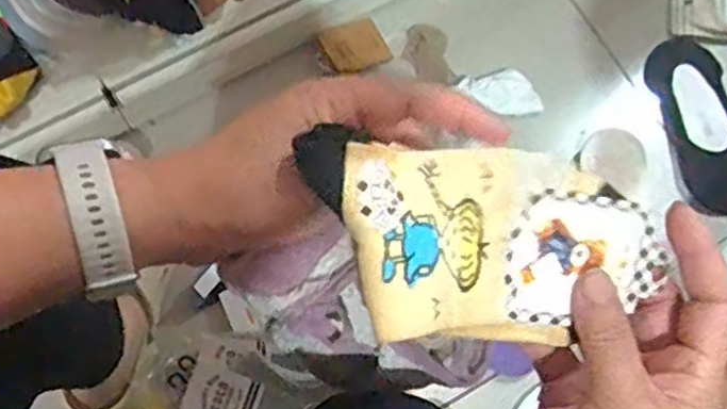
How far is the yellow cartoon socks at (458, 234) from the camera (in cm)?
32.0
